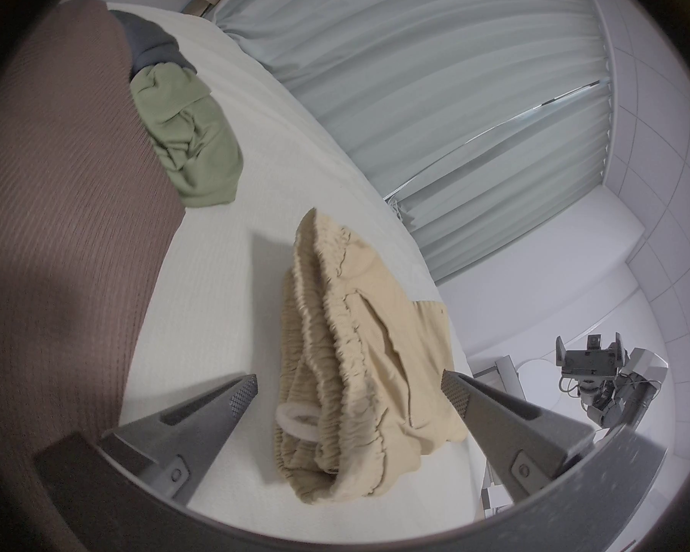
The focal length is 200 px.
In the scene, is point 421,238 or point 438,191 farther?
point 421,238

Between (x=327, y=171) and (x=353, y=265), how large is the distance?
0.336 m

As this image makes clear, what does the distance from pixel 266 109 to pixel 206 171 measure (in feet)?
1.049

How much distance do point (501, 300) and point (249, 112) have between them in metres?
2.310

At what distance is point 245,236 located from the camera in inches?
5.35

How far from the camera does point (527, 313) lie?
4.956 ft

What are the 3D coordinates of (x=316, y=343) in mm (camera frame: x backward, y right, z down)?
(-89, -14, 32)

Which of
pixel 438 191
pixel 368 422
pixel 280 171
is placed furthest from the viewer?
pixel 438 191

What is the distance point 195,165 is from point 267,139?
194 millimetres

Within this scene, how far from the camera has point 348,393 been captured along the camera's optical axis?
7.6cm

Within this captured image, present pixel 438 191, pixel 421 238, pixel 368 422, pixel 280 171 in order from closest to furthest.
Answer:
pixel 368 422
pixel 280 171
pixel 438 191
pixel 421 238

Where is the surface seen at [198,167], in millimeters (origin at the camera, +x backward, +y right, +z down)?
(-94, -89, -66)

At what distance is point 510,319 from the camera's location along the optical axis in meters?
1.609

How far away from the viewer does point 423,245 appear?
1.705m

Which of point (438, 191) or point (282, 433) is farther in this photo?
point (438, 191)

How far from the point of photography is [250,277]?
0.409 feet

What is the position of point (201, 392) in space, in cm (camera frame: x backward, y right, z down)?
(-6.9, -6.4, 5.2)

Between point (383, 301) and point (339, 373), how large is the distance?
147 millimetres

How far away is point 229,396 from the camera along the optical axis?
63 mm

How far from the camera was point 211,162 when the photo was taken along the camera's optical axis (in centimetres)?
10.1

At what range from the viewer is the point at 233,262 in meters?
0.118

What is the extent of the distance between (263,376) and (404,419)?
0.298 feet

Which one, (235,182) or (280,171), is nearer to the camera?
(235,182)
